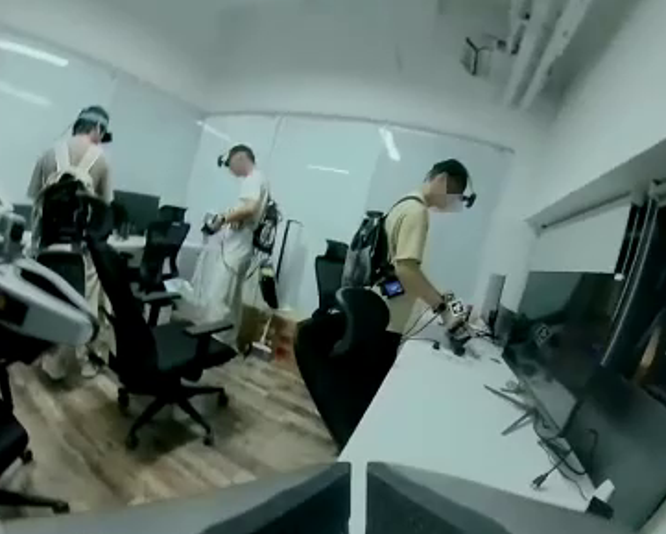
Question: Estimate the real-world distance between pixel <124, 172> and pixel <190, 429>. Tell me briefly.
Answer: ~9.1 ft

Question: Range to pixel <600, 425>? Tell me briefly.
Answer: 1.4 ft.

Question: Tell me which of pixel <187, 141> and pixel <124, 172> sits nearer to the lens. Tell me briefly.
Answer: Looks like pixel <124, 172>.

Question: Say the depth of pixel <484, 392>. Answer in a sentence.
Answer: It's roughly 2.6 ft from the lens.

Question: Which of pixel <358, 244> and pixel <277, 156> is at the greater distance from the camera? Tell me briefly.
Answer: Pixel <277, 156>.

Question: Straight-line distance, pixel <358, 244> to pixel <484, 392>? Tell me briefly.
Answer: Straight line: 3.0 ft.

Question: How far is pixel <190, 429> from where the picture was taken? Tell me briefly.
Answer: 4.3 ft from the camera.

